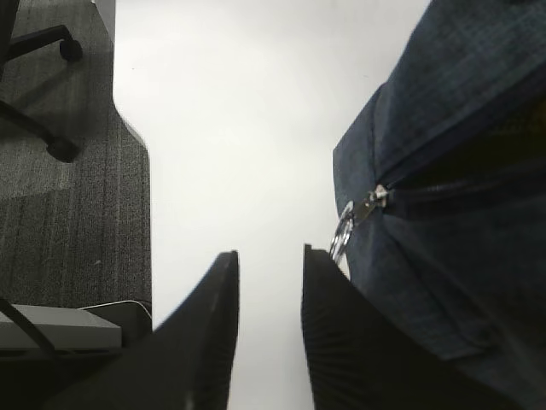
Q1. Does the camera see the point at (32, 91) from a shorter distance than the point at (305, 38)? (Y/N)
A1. N.

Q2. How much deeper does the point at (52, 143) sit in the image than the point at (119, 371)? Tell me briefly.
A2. It's 109 centimeters farther away.

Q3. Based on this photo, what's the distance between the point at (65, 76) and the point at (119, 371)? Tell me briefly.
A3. The distance is about 150 centimeters.

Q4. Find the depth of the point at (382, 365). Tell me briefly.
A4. The point at (382, 365) sits about 7 centimeters away.

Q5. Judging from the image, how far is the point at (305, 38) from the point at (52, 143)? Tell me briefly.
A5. Estimated: 105 centimeters.

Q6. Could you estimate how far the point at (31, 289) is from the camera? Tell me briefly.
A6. It's about 100 centimeters away.

